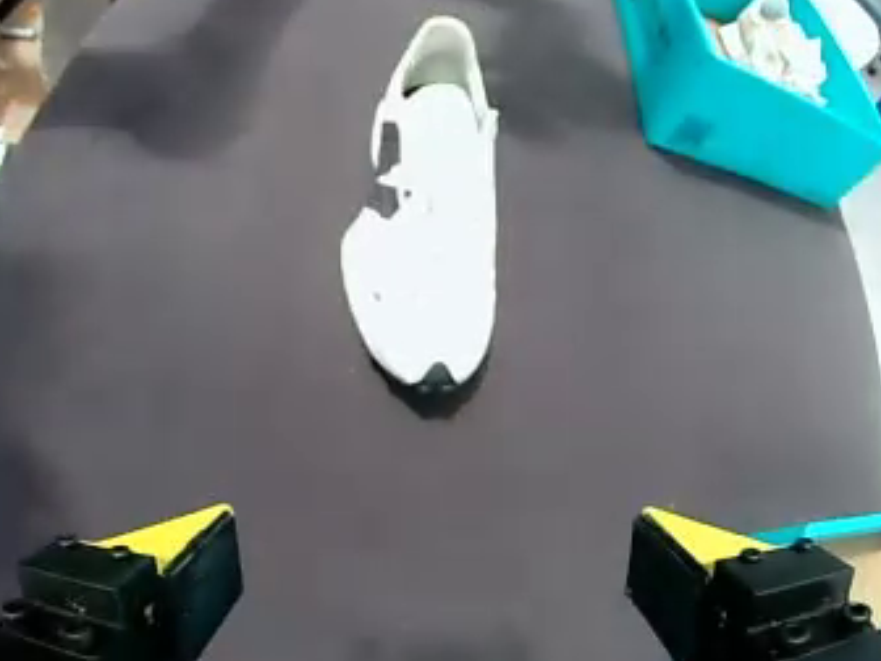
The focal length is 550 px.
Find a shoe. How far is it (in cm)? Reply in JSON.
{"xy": [444, 213], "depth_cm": 35.8}
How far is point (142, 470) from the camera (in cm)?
33.3
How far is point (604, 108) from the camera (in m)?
0.565
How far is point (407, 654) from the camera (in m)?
0.320
